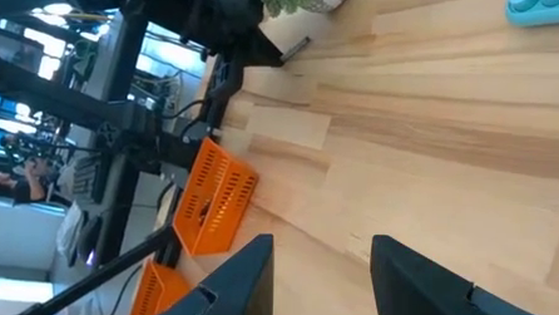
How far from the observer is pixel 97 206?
1.12 meters

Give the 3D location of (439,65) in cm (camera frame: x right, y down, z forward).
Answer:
(14.3, -8.1, 36.3)

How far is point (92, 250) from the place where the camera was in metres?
1.02

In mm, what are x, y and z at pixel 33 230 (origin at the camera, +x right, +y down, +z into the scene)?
(-2991, 887, 4917)

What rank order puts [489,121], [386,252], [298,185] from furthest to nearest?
1. [298,185]
2. [489,121]
3. [386,252]

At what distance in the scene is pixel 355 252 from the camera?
0.38 metres

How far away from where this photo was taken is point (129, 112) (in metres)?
0.66

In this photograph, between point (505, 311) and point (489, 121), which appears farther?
point (489, 121)

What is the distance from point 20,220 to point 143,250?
5079 millimetres

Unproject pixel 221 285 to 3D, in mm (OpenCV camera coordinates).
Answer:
(-11, 23, 73)

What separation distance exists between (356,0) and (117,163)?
0.81 meters

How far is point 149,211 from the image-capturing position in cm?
101.5

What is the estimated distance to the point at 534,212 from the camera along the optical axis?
0.26 meters

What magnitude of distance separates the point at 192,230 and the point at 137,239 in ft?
1.52

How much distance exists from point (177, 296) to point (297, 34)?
1.434ft

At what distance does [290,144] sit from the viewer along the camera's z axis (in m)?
0.53

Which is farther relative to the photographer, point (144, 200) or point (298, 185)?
point (144, 200)

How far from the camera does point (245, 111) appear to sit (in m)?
0.68

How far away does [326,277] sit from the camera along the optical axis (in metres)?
0.41

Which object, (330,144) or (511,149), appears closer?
(511,149)

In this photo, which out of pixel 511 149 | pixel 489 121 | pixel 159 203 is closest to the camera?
pixel 511 149

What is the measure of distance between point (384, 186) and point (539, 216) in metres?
0.14

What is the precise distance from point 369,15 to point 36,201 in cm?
497.2
